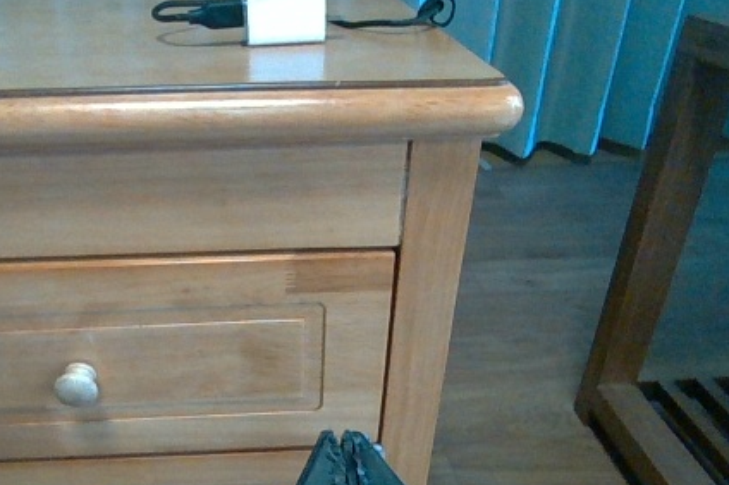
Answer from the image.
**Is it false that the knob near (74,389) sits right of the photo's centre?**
yes

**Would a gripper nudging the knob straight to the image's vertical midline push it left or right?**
right

